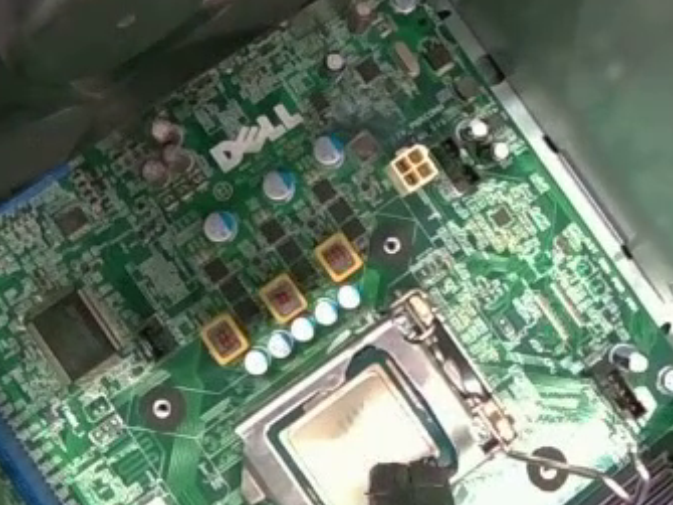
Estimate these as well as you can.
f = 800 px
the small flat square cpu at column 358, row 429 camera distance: 21.7 cm
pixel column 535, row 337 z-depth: 22.6 cm
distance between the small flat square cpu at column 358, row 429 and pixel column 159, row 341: 5.8 cm
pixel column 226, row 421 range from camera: 22.0 cm
